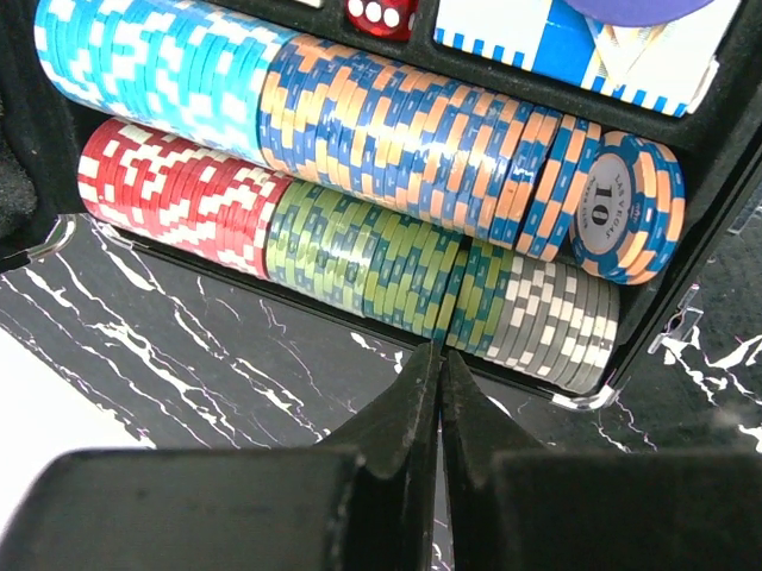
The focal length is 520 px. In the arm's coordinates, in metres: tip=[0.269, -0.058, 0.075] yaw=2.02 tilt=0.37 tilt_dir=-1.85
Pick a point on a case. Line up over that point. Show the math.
Case: pixel (755, 161)
Where the gripper would land: (449, 327)
Offset right in the picture: about 0.071 m
Offset up in the picture: about 0.057 m
Picture right, in the arm's axes = (cos(yaw), sin(yaw)) = (cos(2.02), sin(2.02)) = (-0.434, 0.901)
Picture up, in the arm's axes = (-sin(yaw), cos(yaw)) = (-0.901, -0.434)
Move = offset right * picture right + offset up * picture up = 0.071 * (-0.434, 0.901) + 0.057 * (-0.901, -0.434) = (-0.082, 0.039) m
Target = tip + move = (0.269, -0.058) + (-0.082, 0.039) = (0.187, -0.019) m
Length of the move = sqrt((-0.082)^2 + 0.039^2) = 0.091 m
Lined up before the move (within 0.02 m)? 0.091 >= 0.02, so no
